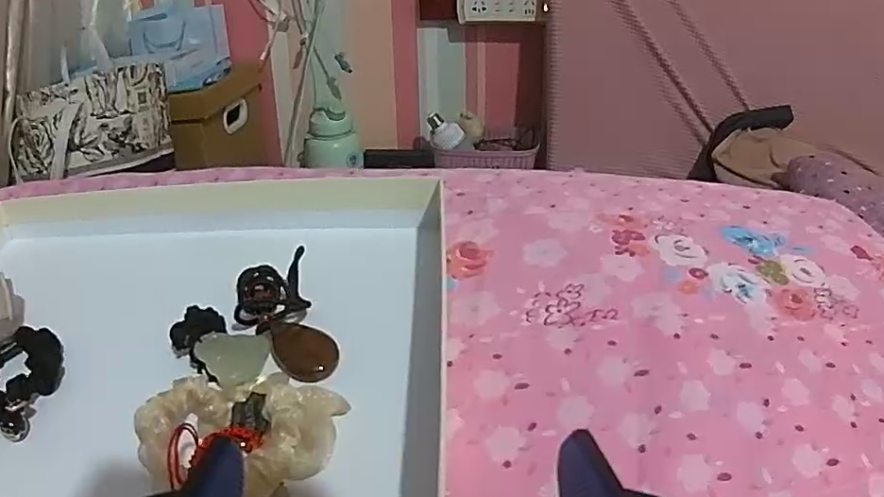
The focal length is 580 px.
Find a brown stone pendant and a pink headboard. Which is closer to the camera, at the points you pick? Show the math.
Brown stone pendant: at (309, 352), depth: about 24.8 cm
Pink headboard: at (687, 16), depth: about 82.5 cm
Comparison: 24.8 < 82.5
Answer: brown stone pendant
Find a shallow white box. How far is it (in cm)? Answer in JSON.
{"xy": [104, 267], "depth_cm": 32.9}
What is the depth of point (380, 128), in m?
1.104
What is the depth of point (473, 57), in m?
1.017
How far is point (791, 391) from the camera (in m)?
0.211
